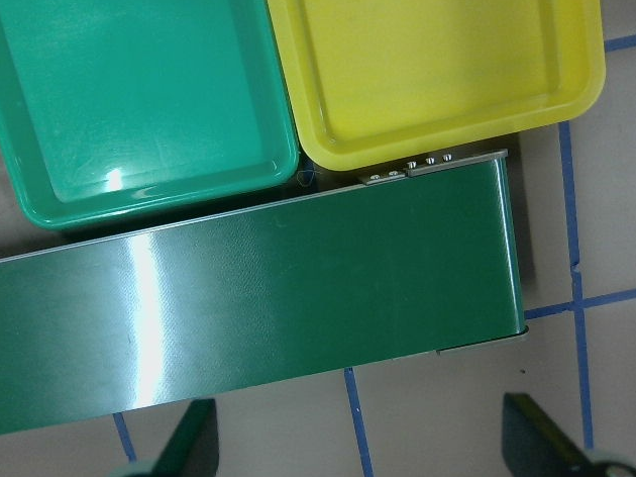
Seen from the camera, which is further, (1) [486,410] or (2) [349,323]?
(1) [486,410]

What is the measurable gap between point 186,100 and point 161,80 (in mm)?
27

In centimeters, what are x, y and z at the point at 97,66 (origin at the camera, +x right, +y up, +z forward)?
(-19.3, 15.0, 41.1)

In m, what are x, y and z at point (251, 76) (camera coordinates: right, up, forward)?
(-0.058, 0.142, 0.412)

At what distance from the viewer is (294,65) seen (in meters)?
0.385

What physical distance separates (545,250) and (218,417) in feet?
1.213

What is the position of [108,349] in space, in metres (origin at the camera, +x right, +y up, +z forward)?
(-0.175, -0.092, 0.393)

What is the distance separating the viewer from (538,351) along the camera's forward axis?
18.76 inches

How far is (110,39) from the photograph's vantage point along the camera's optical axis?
406 mm

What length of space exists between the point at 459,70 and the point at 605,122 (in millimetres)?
144

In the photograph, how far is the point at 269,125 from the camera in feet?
1.369

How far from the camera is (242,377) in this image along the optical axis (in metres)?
0.399

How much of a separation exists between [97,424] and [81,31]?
1.257 feet

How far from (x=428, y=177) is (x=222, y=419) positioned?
0.325 m

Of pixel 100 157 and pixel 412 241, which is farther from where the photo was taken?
pixel 100 157

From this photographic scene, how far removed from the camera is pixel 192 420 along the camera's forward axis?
0.130 meters

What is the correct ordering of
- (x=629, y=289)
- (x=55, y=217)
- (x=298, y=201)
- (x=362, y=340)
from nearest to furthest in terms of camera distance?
1. (x=298, y=201)
2. (x=362, y=340)
3. (x=55, y=217)
4. (x=629, y=289)

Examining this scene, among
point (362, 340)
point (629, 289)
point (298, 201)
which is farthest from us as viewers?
point (629, 289)

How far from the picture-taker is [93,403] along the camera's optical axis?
402mm

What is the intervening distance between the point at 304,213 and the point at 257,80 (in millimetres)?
133

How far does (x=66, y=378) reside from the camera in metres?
0.397

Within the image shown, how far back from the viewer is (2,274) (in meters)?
0.376

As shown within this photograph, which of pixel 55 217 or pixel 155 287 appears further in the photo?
pixel 55 217
